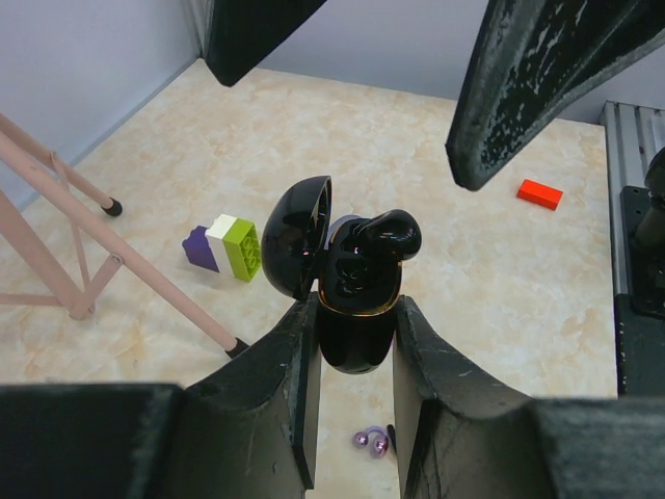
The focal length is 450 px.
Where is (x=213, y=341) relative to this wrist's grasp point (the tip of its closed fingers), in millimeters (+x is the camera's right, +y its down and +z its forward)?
(-125, 72, 301)

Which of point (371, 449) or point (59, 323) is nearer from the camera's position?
point (371, 449)

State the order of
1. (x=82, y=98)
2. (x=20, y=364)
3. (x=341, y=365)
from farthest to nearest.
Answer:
(x=82, y=98) → (x=20, y=364) → (x=341, y=365)

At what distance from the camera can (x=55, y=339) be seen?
46.0 cm

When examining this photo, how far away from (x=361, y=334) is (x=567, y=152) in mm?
622

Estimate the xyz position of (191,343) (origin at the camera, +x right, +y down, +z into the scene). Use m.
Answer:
(-0.138, 0.093, 0.450)

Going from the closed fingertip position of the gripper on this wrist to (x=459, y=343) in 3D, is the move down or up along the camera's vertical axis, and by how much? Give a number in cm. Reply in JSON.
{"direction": "down", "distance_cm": 7.3}

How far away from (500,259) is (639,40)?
434 mm

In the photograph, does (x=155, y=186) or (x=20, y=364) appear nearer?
(x=20, y=364)

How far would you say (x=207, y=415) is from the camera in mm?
43

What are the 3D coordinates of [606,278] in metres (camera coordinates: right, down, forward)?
(0.301, 0.031, 0.476)

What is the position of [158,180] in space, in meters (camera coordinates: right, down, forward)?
(-0.234, -0.093, 0.616)

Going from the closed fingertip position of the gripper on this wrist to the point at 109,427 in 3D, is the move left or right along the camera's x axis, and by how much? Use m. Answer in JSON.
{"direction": "left", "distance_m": 0.024}

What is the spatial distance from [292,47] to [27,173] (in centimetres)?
63.0

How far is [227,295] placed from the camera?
486 mm

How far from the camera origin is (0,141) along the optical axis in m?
0.280

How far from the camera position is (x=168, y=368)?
43.4cm

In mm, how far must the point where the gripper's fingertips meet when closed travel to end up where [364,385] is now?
285

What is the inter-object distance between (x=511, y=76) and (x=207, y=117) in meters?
0.699

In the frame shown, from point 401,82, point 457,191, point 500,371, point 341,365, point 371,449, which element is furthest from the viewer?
point 401,82

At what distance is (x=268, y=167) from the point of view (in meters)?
0.624

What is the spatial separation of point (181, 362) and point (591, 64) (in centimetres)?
42.6

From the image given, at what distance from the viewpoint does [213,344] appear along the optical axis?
17.66 inches

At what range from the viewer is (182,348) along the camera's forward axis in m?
0.447

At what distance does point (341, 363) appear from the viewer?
12.3 cm

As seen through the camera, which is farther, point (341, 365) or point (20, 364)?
point (20, 364)

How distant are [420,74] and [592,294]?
1.582ft
